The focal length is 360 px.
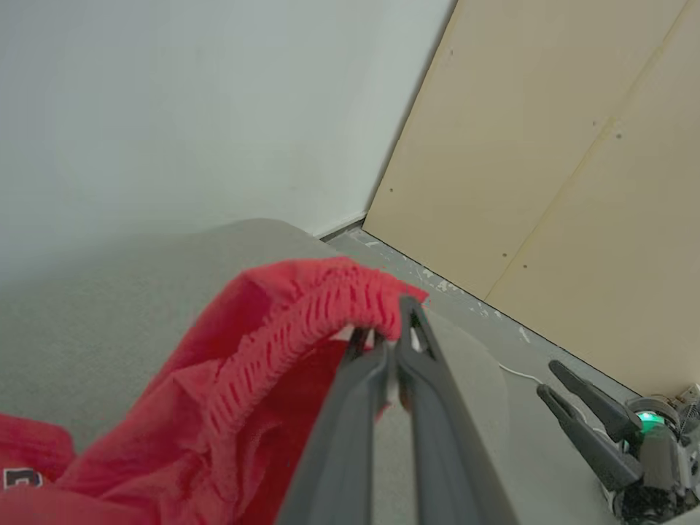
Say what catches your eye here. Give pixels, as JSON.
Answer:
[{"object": "beige board", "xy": [645, 183]}]

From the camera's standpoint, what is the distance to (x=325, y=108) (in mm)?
846

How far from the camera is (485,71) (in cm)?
108.1

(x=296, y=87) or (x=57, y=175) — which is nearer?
(x=57, y=175)

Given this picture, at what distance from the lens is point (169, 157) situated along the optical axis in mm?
563

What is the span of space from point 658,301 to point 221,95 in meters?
1.295

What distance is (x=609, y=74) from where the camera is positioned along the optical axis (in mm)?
845

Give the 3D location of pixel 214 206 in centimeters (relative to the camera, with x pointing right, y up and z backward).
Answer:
(-26.4, 10.9, -71.5)

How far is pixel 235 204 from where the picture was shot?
0.769 metres

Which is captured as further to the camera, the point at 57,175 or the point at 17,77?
the point at 57,175

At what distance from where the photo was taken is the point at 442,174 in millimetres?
1278

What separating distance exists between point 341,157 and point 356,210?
0.374m

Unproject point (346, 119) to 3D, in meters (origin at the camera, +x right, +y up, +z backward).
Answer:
(-0.011, 0.385, -0.953)

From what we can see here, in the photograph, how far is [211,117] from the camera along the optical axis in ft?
1.936

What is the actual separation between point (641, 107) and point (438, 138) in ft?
1.958

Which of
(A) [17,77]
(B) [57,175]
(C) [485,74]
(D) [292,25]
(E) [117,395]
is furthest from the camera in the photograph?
(C) [485,74]

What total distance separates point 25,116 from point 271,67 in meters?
0.382

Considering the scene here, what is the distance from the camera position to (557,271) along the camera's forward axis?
1.115 metres
